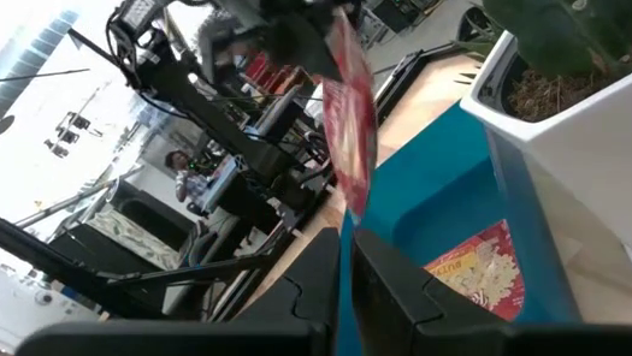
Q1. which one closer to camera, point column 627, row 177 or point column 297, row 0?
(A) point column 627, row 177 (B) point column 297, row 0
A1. A

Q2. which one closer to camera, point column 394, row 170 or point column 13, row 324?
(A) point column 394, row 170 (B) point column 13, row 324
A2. A

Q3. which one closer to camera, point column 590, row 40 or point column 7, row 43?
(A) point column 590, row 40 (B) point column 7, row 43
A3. A

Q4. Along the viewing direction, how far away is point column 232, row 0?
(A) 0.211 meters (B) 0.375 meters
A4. B

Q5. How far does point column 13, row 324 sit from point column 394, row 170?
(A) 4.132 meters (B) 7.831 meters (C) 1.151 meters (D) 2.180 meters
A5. A

